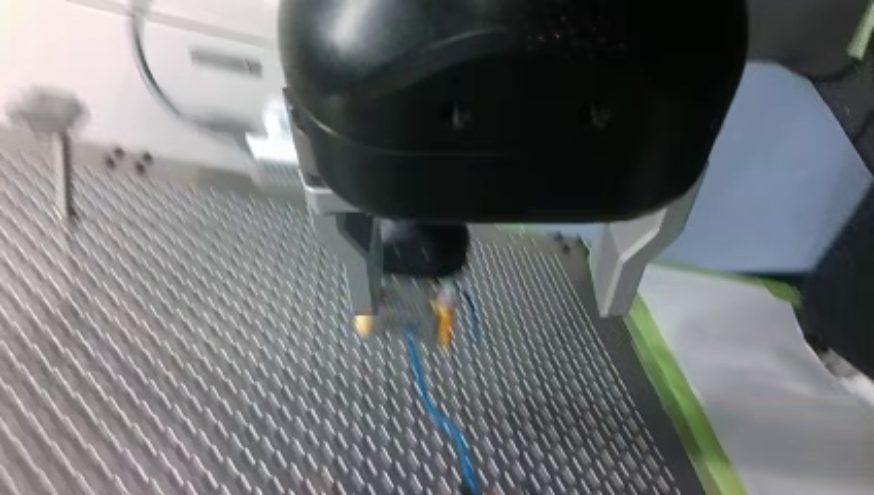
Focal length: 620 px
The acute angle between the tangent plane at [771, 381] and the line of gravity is 89°.
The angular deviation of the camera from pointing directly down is 61°.
